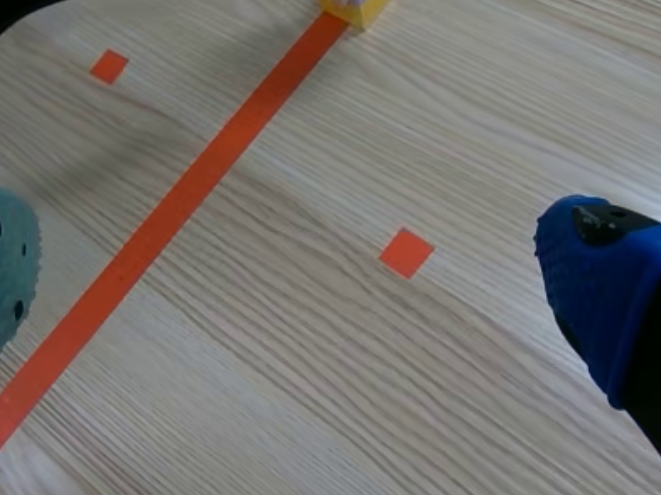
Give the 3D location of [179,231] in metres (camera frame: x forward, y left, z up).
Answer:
(0.346, 0.078, 0.009)

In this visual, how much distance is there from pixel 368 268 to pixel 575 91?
140mm

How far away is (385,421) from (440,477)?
3.2 cm

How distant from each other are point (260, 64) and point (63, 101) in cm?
12.3

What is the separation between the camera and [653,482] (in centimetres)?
26.3

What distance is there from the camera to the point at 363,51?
0.364m

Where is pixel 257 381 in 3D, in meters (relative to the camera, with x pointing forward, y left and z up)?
(0.310, 0.034, -0.061)

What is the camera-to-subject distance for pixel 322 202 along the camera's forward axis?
336mm

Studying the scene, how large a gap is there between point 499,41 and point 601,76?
57mm

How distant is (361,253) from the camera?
322 mm

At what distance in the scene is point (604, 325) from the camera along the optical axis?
0.095 metres

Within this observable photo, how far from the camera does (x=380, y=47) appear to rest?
14.27 inches

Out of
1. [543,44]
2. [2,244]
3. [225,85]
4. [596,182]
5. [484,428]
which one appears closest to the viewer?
[2,244]

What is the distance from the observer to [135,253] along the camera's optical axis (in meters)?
0.347

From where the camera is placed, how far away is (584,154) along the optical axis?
12.48 inches

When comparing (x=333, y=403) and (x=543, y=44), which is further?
(x=543, y=44)

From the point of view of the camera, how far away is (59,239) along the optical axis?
0.359 m

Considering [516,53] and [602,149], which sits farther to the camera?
[516,53]

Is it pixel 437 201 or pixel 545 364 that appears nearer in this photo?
pixel 545 364

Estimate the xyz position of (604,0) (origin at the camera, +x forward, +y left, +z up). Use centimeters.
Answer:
(34.4, -14.9, 13.4)

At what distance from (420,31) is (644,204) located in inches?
5.98

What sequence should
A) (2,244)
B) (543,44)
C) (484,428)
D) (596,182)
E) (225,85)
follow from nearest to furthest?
(2,244) < (484,428) < (596,182) < (543,44) < (225,85)

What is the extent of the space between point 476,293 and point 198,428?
5.56 inches
